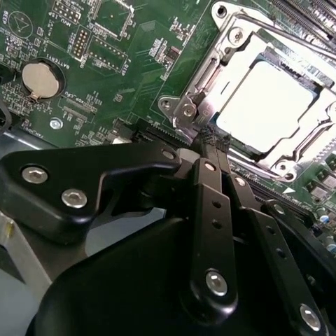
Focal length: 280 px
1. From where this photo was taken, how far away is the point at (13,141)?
6.8 inches, roughly.
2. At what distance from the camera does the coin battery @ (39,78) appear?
Estimated at 6.1 inches.
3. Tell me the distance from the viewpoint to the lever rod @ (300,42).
5.3 inches or so.
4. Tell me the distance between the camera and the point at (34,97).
The depth is 6.2 inches.
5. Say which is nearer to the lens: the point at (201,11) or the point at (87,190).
It's the point at (87,190).
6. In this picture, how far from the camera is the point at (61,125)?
Depth: 6.9 inches.
